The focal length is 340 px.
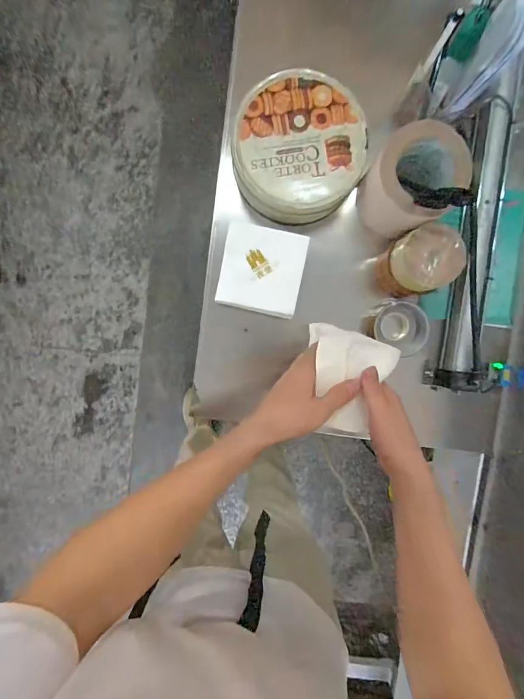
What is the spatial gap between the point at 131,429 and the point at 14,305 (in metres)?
0.634

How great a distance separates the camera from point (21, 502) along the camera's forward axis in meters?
1.281

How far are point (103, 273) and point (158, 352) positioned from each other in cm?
35.9

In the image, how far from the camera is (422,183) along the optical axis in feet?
1.500

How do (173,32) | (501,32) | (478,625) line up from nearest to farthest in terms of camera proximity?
(478,625), (501,32), (173,32)

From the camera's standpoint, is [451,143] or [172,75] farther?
[172,75]

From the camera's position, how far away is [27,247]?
1.261 meters

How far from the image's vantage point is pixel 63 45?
1.208m

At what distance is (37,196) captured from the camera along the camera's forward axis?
1.273m

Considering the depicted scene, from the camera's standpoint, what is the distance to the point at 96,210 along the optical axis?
127.9cm

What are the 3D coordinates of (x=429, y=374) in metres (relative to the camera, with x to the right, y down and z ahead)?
(0.268, 0.040, 0.549)

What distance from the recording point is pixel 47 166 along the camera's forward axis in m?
1.268

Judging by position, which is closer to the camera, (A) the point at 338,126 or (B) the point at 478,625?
(B) the point at 478,625

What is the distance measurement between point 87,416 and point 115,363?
0.752 feet

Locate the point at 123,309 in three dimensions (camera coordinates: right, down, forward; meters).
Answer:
(-0.517, -0.151, 1.282)

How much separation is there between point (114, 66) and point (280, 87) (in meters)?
1.185

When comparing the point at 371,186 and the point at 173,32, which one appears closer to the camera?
the point at 371,186

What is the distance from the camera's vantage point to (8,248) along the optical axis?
1.253 meters

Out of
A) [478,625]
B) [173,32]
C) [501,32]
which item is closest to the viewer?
[478,625]

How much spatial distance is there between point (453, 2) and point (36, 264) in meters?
1.374

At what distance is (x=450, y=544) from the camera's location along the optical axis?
1.184ft

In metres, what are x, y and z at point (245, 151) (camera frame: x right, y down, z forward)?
(-0.023, -0.271, 0.467)

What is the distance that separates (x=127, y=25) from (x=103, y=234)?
744 mm
